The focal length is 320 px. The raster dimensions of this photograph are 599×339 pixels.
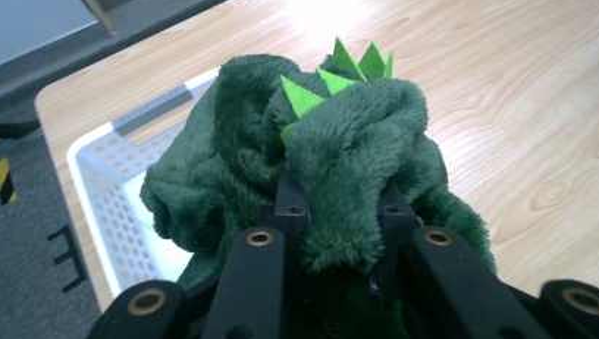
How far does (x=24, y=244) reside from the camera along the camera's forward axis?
0.956 metres

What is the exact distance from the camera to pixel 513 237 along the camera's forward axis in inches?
12.08

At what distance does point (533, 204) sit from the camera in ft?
1.047

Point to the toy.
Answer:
[332,154]

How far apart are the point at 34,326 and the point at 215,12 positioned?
97.6 cm

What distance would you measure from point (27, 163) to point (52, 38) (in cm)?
49.5

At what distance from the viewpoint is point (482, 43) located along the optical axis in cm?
41.0

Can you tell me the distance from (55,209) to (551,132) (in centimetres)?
124.6

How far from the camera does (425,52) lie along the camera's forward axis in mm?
410

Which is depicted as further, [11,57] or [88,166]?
[11,57]

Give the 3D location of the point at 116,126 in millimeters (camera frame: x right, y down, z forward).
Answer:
(-173, -40, 300)

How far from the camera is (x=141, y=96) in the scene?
0.408 m

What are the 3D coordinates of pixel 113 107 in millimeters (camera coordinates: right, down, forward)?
(-237, -79, 403)

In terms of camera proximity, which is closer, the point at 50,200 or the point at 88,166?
the point at 88,166

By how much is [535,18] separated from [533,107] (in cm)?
14.9

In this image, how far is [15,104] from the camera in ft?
3.827

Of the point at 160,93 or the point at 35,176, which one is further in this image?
the point at 35,176

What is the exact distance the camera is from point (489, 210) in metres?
0.319
